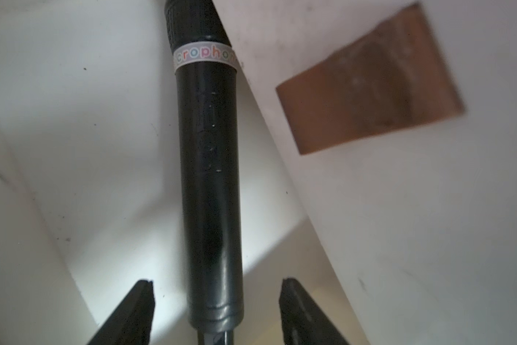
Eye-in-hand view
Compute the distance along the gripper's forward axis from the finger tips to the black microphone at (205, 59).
About 2.5 inches

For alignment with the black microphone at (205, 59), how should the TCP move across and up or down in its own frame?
Left 0.4 inches, then up 2.8 inches

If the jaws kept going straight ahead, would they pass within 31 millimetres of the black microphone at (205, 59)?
No

